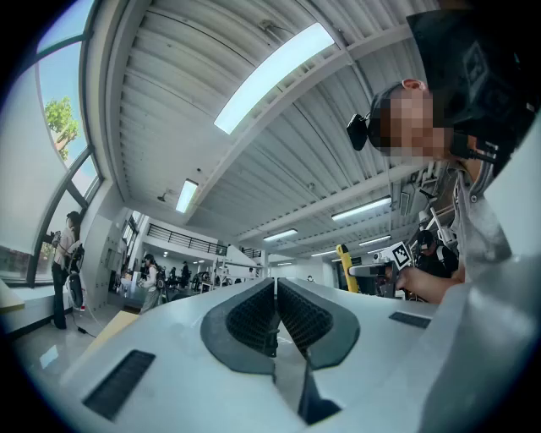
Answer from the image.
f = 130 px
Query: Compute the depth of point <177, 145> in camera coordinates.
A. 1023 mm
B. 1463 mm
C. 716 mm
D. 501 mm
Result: B. 1463 mm
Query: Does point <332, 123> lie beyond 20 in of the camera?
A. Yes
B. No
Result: A. Yes
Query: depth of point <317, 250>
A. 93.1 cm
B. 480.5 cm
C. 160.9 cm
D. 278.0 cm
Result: B. 480.5 cm
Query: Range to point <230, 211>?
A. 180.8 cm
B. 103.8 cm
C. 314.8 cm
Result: C. 314.8 cm
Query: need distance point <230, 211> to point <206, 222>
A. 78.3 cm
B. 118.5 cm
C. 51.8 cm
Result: B. 118.5 cm
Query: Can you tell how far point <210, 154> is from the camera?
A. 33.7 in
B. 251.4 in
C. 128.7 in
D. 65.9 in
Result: D. 65.9 in
